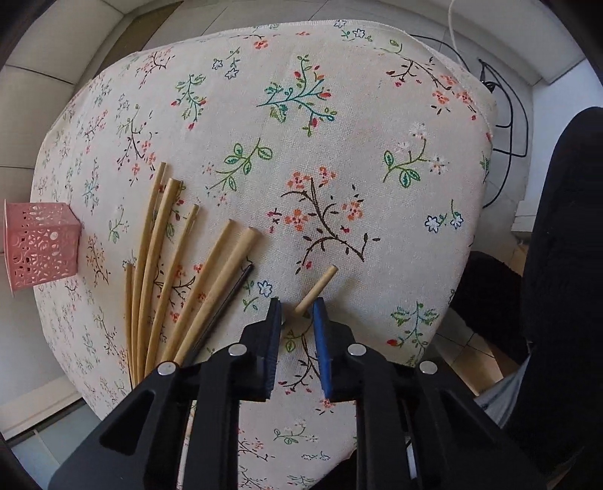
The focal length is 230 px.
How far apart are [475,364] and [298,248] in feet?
1.383

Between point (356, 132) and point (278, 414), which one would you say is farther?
point (278, 414)

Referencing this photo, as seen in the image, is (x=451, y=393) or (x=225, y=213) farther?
(x=225, y=213)

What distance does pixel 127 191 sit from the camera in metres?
0.147

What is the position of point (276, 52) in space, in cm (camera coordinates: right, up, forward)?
(-1.4, 13.0, 11.2)

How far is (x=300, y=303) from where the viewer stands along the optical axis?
125mm

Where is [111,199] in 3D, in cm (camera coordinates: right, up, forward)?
(-16.4, 4.4, 15.3)

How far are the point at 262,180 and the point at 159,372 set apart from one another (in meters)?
0.105

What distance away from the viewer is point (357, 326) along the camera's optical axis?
119mm

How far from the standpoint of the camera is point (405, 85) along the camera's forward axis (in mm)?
99

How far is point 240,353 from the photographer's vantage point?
74 mm

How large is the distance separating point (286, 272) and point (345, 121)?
88mm

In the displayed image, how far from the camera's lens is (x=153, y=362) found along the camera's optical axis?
15.7 centimetres

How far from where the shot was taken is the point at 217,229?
5.18 inches

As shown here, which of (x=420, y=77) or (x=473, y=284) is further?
(x=473, y=284)

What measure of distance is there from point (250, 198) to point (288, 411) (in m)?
0.144

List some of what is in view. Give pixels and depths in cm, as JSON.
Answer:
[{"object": "lone chopstick", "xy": [319, 288], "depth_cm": 11.9}]

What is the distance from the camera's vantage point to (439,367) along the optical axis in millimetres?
62
